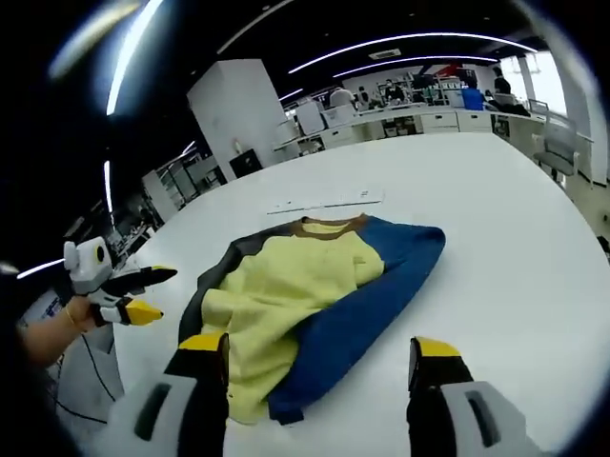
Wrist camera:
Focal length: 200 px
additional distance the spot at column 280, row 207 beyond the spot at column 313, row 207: 78 mm
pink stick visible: Nope
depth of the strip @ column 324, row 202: 440 mm
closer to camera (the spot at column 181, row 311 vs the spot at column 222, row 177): The spot at column 181, row 311
